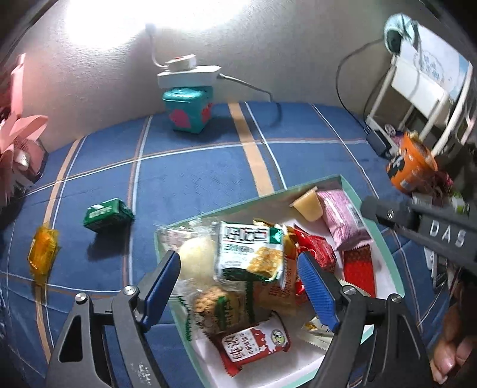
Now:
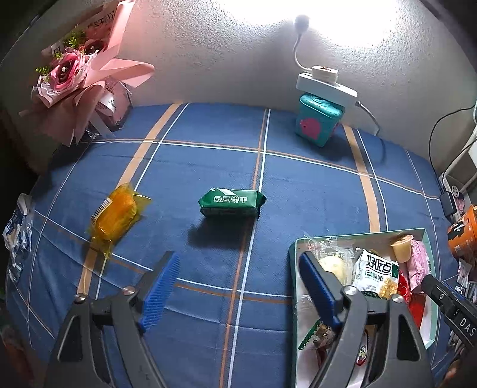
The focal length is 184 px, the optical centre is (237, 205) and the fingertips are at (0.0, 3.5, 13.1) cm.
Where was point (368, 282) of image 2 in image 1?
[227, 258]
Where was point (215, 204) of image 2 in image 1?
[90, 220]
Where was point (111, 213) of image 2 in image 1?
[37, 251]
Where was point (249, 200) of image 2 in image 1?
[113, 208]
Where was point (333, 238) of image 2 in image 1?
[196, 220]
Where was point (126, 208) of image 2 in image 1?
[45, 244]
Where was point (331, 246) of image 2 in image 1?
[192, 228]
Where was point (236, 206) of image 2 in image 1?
[104, 217]
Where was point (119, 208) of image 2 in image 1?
[41, 245]
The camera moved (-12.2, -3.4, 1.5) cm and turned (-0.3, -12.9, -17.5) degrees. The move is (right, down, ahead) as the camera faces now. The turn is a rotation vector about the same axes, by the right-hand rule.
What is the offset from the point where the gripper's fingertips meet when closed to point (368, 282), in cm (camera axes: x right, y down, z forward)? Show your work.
In image 1: (227, 258)
Lens distortion: too large to triangulate
Estimated depth ≈ 14.2 cm
Right of the camera ≈ 13.5 cm
Down from the camera ≈ 8.0 cm
From the fingertips = (right, down, depth) - fingertips = (13.5, 8.0, 14.2) - (0.0, 3.5, 13.1) = (13.5, 4.5, 1.1) cm
Would the fingertips close on that exact spot? no
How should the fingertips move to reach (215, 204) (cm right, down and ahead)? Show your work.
In image 1: (90, 220)
Lens distortion: too large to triangulate
Estimated depth ≈ 21.6 cm
Right of the camera = (x - centre x) * depth / focal length = (215 - 237) * 21.6 / 184 = -2.6 cm
Down from the camera = (y - centre y) * depth / focal length = (204 - 205) * 21.6 / 184 = -0.1 cm
From the fingertips = (right, down, depth) - fingertips = (-2.6, -0.1, 21.6) - (0.0, 3.5, 13.1) = (-2.6, -3.6, 8.5) cm
Would the fingertips close on that exact spot? no
